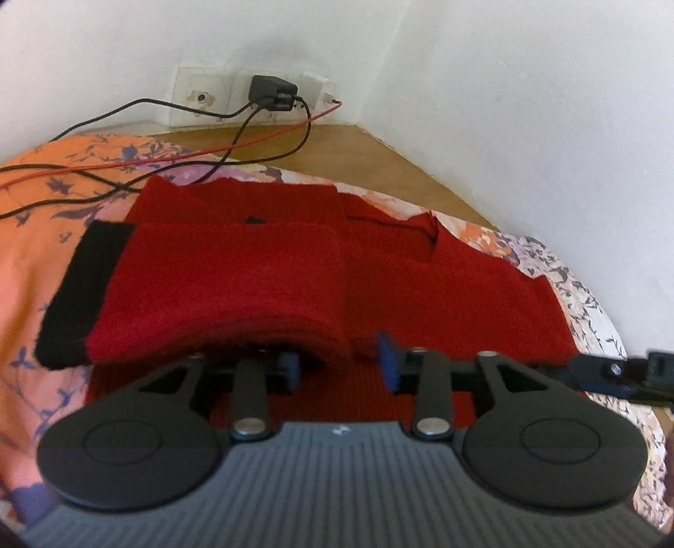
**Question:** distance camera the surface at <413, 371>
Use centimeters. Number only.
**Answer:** 9.7

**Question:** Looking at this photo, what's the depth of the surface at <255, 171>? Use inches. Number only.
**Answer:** 13.2

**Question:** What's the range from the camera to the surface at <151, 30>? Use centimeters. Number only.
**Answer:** 24.1

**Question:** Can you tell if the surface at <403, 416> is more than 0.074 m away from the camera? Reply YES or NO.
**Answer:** YES.

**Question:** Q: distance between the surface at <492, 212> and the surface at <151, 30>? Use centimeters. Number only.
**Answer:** 61.5

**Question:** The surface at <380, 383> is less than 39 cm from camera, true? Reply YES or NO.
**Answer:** YES.

